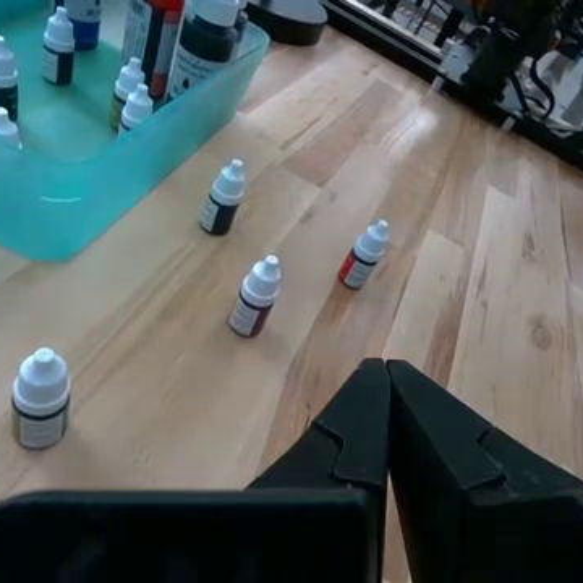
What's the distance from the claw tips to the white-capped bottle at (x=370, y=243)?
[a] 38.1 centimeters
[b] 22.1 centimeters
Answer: b
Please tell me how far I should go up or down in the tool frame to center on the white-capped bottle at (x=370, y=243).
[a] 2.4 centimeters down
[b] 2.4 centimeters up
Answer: a
